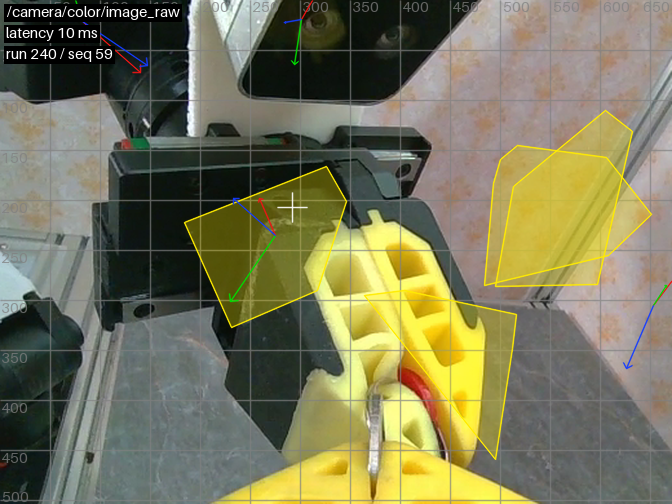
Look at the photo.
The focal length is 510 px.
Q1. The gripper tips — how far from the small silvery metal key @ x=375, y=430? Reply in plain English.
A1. Measured from the fingertips, the small silvery metal key @ x=375, y=430 is 10 millimeters away.

